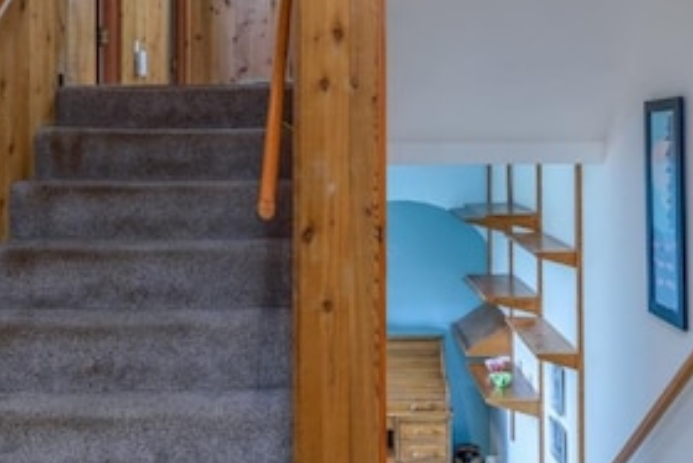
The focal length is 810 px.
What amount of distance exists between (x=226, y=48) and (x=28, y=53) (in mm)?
2883

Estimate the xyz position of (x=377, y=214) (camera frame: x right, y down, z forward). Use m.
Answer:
(0.07, -0.04, 1.77)

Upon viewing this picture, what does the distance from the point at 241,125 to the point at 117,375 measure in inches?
44.4

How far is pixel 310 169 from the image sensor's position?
1755 mm

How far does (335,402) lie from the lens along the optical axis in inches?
71.4

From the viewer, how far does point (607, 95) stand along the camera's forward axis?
2943 mm

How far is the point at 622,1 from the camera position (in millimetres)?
2576

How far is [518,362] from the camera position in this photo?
17.0 feet

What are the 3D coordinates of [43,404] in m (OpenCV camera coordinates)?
(-0.80, 0.45, 2.25)

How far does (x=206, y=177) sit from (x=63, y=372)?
875mm

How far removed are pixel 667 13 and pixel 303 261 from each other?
58.5 inches

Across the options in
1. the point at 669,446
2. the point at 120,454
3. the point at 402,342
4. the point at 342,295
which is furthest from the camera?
the point at 402,342

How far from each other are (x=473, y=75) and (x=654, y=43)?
64cm

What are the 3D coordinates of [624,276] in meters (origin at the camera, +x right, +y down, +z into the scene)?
(1.06, 0.16, 3.06)

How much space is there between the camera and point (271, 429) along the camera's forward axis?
2.13 m

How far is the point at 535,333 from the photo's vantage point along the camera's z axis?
4325 millimetres

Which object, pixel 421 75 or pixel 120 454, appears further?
pixel 421 75

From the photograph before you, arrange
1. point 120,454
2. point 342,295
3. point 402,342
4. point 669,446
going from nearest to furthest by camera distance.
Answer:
point 342,295 → point 120,454 → point 669,446 → point 402,342

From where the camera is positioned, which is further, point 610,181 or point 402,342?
point 402,342

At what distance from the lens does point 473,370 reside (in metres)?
5.46

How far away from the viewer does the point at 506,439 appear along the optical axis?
18.5ft

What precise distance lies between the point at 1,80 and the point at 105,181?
479 mm

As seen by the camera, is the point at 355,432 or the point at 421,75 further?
the point at 421,75
